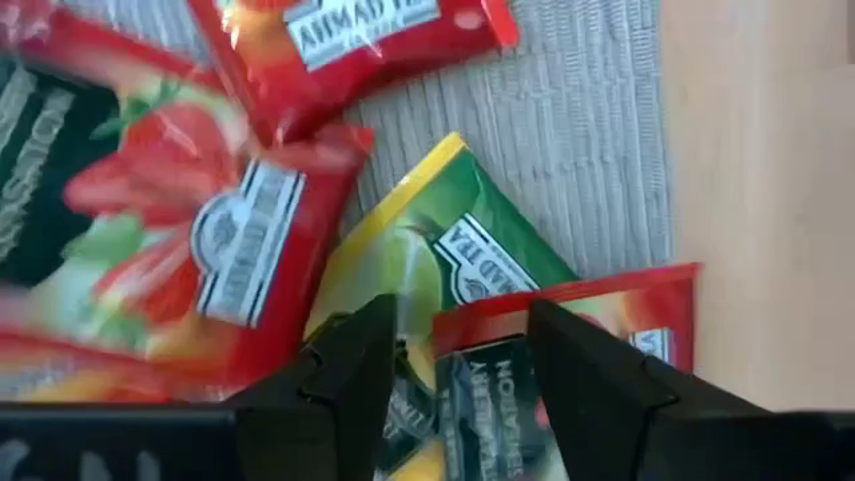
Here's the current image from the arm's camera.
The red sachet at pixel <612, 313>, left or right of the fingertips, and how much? Right by 37 mm.
